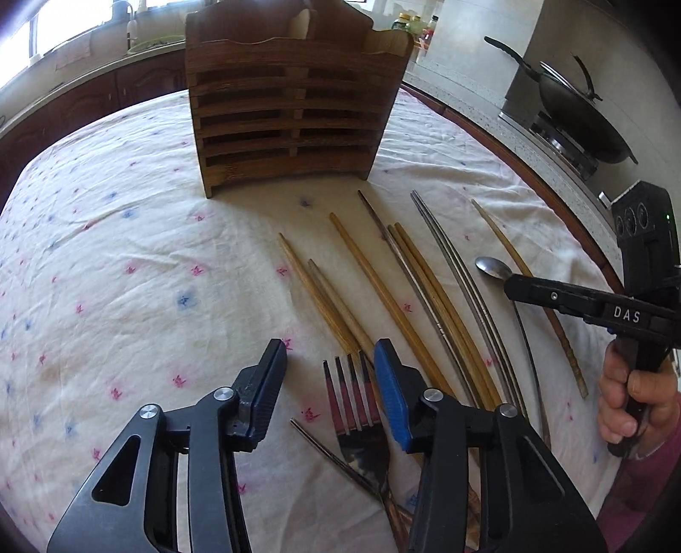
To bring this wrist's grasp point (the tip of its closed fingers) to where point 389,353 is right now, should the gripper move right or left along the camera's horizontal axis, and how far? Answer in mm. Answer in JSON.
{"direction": "right", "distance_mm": 26}

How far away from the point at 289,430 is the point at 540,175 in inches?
19.89

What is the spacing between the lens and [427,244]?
7.42 inches

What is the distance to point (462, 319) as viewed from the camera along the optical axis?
0.157m

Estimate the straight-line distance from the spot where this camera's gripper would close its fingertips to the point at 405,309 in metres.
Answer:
0.054

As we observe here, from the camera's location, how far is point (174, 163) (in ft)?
0.636

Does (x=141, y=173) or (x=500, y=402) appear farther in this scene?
(x=141, y=173)

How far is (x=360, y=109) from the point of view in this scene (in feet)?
0.520

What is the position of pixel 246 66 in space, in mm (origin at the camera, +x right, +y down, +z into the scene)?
(-46, -122, 108)

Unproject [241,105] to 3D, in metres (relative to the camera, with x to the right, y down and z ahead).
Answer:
(-0.053, -0.107, 0.129)

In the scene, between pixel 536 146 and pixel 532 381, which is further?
pixel 536 146

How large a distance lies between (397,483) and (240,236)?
0.168m

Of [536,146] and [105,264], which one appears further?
[536,146]

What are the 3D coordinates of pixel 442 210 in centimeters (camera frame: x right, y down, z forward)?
(10.5, -6.3, 21.9)

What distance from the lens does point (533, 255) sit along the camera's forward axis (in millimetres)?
218

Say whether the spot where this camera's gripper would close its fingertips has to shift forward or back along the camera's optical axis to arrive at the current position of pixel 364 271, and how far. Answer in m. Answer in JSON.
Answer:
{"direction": "forward", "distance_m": 0.032}

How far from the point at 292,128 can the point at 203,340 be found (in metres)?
0.144

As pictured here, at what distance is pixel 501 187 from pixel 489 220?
115 millimetres

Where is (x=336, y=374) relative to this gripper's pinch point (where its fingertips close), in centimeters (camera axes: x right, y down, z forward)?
(0.4, 1.2, -0.7)

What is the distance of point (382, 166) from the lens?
0.239 meters

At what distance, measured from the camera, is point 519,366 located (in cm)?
14.4

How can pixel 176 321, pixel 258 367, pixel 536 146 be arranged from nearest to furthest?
pixel 258 367, pixel 176 321, pixel 536 146

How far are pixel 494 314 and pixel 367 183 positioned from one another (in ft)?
0.493

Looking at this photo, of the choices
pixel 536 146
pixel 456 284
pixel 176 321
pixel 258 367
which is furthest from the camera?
pixel 536 146

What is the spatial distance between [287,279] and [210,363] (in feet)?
0.207

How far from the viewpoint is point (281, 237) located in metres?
0.163

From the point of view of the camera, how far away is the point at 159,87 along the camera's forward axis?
68.4 centimetres
